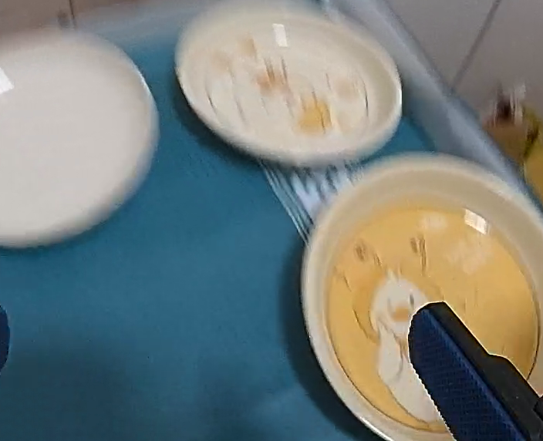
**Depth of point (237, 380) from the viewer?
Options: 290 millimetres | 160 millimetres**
290 millimetres

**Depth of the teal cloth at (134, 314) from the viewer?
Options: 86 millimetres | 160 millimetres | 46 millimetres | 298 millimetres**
298 millimetres

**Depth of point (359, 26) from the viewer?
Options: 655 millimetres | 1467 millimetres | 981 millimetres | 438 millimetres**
438 millimetres

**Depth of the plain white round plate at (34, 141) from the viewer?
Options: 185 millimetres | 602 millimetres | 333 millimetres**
333 millimetres

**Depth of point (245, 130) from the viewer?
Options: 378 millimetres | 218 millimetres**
378 millimetres

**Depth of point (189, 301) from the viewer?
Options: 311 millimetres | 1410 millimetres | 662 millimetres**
311 millimetres

